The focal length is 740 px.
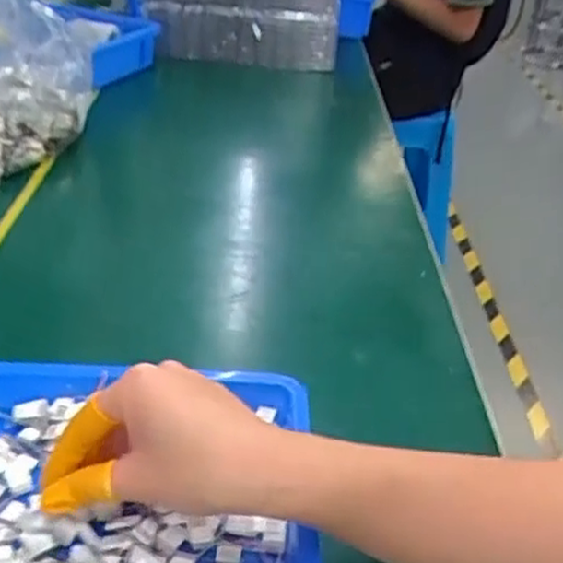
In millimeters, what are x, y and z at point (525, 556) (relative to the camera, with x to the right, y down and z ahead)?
(116, 131, 359)

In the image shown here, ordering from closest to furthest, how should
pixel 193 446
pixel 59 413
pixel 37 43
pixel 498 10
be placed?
pixel 193 446
pixel 59 413
pixel 37 43
pixel 498 10

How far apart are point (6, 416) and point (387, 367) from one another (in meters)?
0.27

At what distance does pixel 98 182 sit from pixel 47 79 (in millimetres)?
124

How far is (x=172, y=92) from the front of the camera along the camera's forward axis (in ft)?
3.15

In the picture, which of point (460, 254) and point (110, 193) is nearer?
point (110, 193)

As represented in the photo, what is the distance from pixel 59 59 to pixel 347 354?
0.45 meters

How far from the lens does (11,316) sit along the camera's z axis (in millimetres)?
664

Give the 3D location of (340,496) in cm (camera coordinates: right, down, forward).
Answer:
(2.7, 9.9, 34.3)

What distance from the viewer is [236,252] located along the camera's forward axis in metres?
0.66

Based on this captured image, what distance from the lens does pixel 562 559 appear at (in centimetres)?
36.1

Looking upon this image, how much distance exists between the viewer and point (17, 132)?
2.521ft

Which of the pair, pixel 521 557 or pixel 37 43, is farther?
pixel 37 43

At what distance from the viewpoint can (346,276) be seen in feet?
2.11

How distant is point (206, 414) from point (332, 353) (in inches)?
8.94

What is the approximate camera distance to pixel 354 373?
0.56m

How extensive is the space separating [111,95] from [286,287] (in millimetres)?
479

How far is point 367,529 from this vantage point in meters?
0.35

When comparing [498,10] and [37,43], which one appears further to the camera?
[498,10]

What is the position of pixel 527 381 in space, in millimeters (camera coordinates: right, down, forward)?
(571, 231, 1751)

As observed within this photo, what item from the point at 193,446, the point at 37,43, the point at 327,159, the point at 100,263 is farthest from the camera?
the point at 327,159

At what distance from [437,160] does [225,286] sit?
4.521 feet

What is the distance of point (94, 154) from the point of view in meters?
0.85
